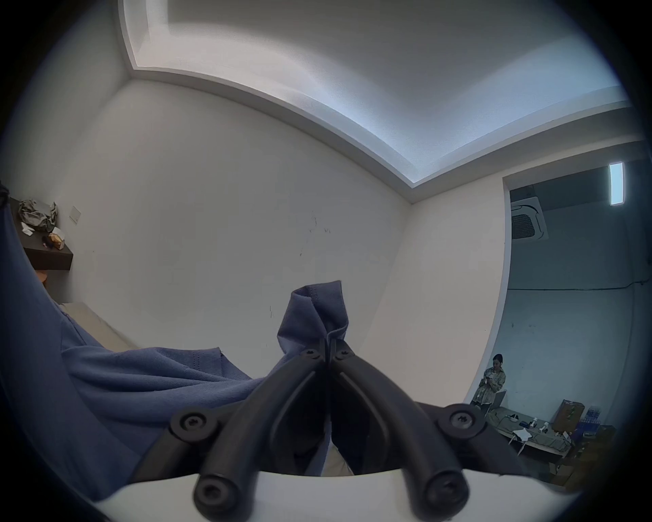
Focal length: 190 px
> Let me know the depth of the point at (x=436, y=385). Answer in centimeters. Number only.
66.9
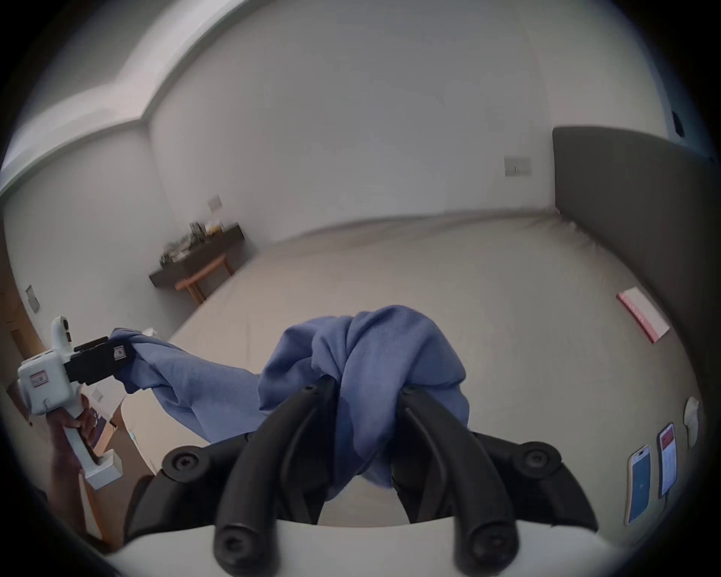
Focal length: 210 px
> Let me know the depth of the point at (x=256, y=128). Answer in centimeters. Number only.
105.2
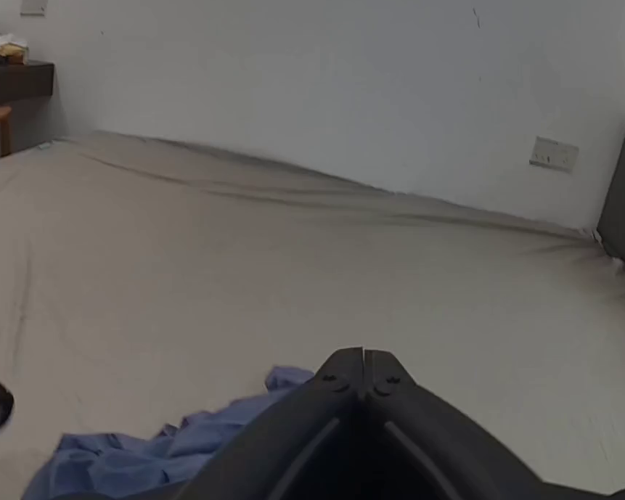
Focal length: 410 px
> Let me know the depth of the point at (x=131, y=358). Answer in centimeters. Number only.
53.1
